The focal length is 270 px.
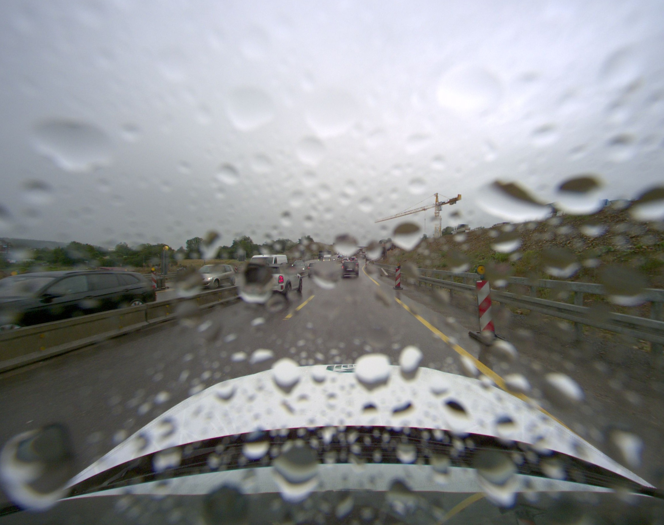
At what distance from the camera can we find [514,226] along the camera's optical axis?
23325mm

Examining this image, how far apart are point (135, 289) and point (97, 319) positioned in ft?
3.28

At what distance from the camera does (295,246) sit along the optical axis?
1103cm

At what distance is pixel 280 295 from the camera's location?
10.9m

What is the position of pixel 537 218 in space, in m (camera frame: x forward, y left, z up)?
(24.46, -19.51, 4.07)

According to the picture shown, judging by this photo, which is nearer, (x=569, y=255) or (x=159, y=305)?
(x=159, y=305)

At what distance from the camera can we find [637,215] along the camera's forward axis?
11863mm

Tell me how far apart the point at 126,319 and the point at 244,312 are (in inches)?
183

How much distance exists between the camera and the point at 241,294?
10.9 meters

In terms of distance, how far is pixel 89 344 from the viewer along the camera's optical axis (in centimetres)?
548

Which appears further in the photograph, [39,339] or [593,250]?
[593,250]

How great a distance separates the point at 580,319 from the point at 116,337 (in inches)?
365

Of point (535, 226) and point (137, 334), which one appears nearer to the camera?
point (137, 334)

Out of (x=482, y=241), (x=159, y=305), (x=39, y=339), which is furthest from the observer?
(x=482, y=241)

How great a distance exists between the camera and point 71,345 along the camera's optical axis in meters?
5.13

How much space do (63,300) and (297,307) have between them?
590cm

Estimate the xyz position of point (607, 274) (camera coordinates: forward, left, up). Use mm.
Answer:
(9545, -10373, -461)

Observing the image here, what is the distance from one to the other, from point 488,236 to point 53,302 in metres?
29.1

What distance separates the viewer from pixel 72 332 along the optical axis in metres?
5.18

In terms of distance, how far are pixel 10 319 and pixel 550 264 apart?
60.1 feet

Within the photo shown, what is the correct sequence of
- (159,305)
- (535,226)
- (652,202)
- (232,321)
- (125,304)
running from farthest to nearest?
(535,226) → (652,202) → (232,321) → (159,305) → (125,304)

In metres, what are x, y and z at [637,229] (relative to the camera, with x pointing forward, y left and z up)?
(11.01, -13.32, 1.43)

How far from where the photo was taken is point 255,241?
10.8m
